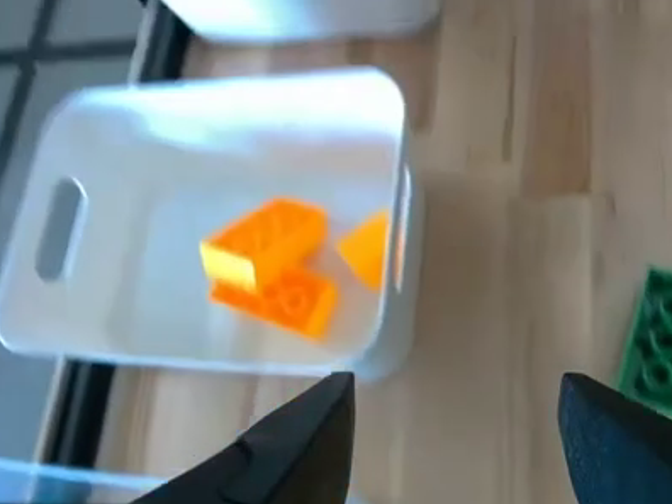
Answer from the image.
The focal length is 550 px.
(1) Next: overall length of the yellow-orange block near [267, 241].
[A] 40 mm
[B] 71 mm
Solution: B
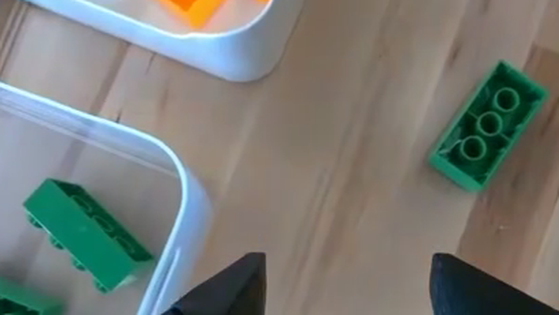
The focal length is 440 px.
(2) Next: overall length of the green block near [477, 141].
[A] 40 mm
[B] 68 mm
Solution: B
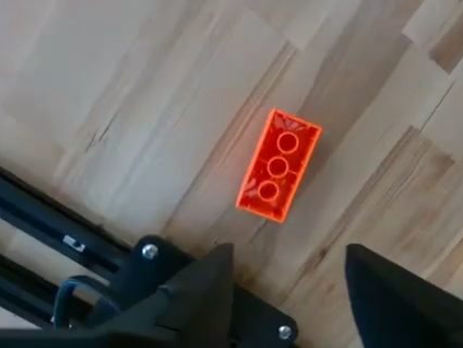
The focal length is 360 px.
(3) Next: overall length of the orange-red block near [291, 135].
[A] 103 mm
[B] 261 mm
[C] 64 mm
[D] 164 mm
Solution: C
